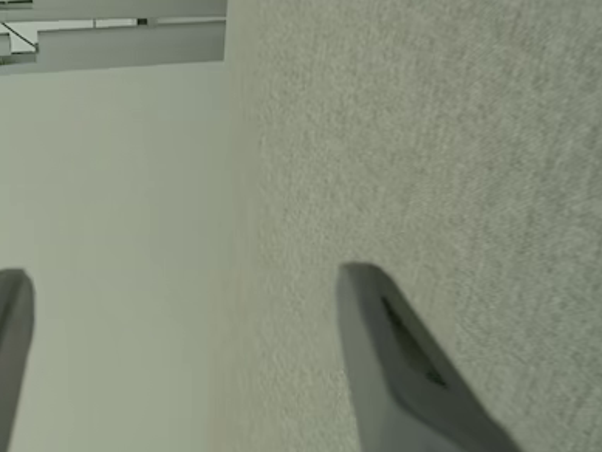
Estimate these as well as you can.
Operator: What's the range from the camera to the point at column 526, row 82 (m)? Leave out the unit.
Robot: 0.172
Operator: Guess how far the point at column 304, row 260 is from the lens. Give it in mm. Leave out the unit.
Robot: 301
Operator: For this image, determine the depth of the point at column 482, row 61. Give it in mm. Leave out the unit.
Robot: 184
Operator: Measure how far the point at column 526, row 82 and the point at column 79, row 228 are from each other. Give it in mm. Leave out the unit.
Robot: 698
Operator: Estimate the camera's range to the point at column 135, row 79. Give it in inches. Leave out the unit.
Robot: 29.2
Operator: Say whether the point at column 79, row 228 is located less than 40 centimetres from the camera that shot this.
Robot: No
